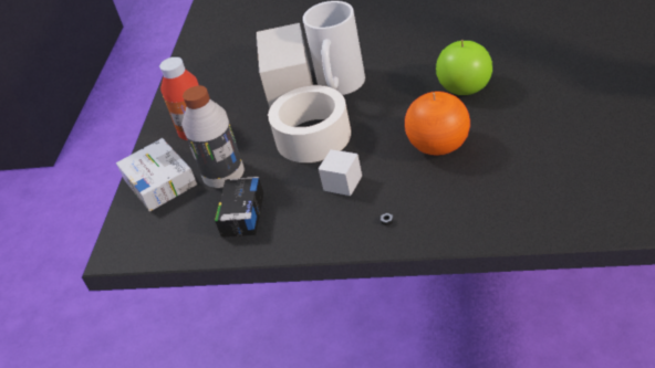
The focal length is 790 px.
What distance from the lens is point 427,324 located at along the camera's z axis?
1708 mm

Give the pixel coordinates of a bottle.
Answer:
[210, 138]

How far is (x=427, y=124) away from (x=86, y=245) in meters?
1.373

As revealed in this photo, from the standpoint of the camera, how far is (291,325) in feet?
5.806

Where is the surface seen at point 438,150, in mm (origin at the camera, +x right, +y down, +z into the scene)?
(135, -40, 966)

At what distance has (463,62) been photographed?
3.373 feet

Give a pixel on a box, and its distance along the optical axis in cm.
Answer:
[239, 207], 94.6 cm

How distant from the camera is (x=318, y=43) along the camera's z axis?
1.073 m

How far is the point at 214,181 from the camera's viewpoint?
101.9 cm

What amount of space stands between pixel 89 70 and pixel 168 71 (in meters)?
1.681

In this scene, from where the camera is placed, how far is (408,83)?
111.7cm

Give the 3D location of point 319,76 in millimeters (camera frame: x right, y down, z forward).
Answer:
(-12, -152, 1121)

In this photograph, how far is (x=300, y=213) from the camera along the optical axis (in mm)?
964

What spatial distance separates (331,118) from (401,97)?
13.4 cm

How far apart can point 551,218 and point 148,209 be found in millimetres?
494

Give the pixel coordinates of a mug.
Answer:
[334,46]

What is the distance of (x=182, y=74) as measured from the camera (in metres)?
1.054
